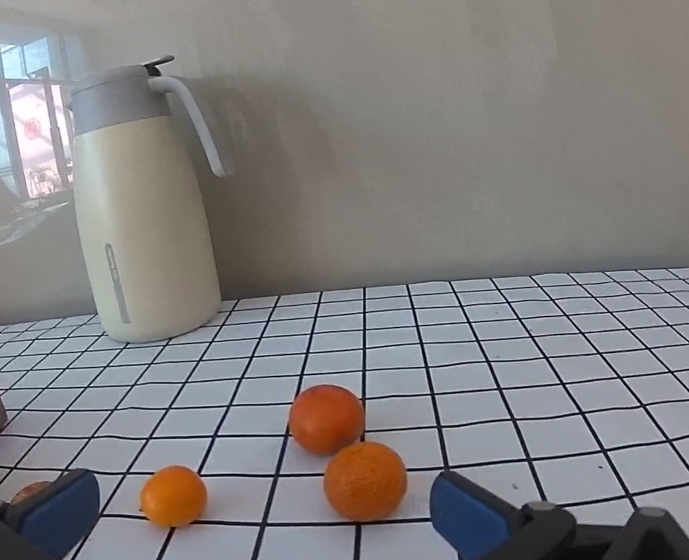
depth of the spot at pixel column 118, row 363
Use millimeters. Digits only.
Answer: 437
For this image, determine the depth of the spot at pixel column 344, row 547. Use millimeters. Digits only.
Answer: 211
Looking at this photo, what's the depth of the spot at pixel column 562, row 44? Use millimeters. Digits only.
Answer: 507
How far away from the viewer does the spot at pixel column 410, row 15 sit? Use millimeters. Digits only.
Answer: 511
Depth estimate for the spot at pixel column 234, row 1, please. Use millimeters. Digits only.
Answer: 514
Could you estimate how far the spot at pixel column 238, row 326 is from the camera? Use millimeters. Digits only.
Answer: 494
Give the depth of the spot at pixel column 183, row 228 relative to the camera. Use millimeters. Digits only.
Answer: 474
